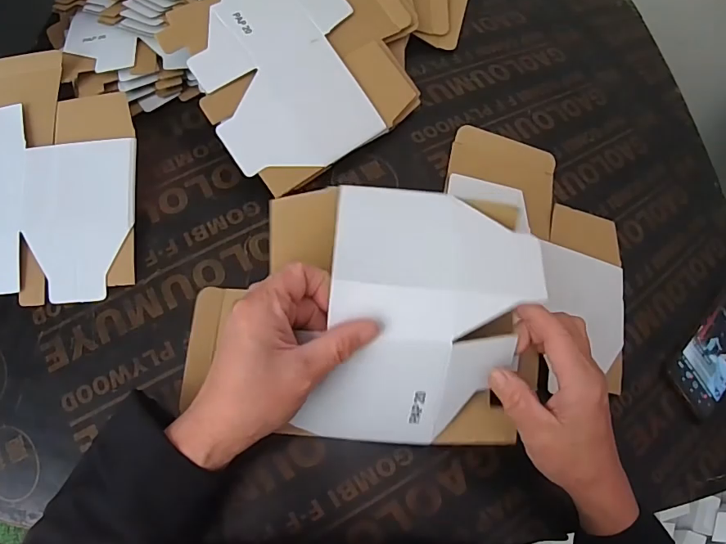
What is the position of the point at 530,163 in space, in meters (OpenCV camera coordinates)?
(0.173, -0.112, 0.494)

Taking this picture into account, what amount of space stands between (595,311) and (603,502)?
0.625ft

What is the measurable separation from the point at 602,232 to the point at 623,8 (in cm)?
49.5

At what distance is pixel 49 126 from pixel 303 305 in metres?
0.311

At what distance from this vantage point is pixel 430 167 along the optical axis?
1.592ft

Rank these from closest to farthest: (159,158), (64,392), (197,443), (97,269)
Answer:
(197,443), (64,392), (97,269), (159,158)

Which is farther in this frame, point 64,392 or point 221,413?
point 64,392

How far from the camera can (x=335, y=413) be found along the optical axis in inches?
13.33

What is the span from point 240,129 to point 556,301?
312 mm

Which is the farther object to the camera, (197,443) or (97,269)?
(97,269)

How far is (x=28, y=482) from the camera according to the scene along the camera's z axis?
0.309 meters

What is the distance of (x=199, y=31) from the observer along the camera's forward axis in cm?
41.3

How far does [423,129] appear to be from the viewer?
1.651ft

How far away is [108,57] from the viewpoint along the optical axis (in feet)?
1.413

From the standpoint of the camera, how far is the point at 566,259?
428 mm

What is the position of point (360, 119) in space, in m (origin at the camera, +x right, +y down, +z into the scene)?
(-0.003, -0.144, 0.463)

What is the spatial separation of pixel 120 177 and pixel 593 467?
0.430 m

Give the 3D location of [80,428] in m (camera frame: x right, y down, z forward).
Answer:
(-0.223, 0.124, 0.339)

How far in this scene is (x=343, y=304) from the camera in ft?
1.039

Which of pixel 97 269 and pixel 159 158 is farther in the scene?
pixel 159 158

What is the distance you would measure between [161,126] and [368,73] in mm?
214

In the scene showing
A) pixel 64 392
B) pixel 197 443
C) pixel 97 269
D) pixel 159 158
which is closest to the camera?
pixel 197 443

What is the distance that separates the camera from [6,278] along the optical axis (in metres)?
0.362
